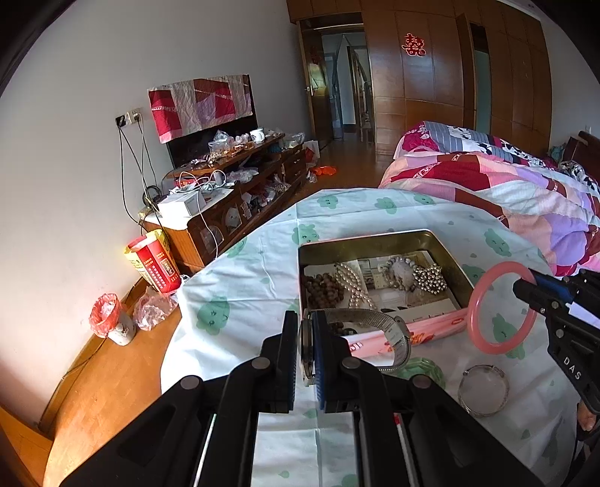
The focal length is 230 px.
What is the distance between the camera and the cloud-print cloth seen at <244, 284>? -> 31.7 cm
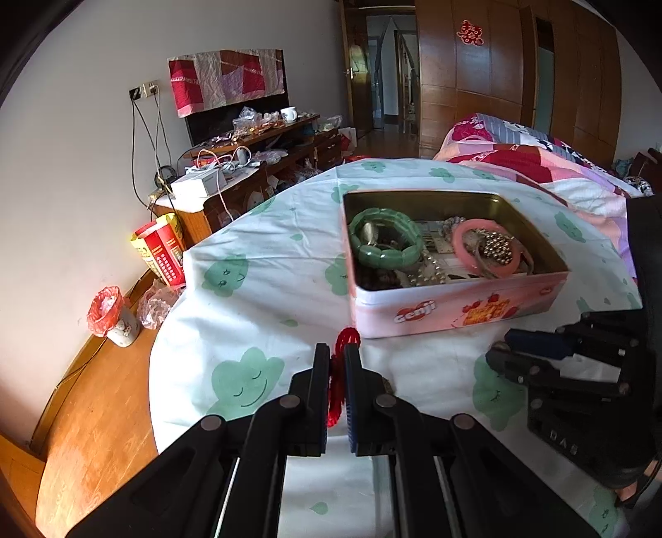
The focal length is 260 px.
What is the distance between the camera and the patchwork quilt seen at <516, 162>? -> 60.7 cm
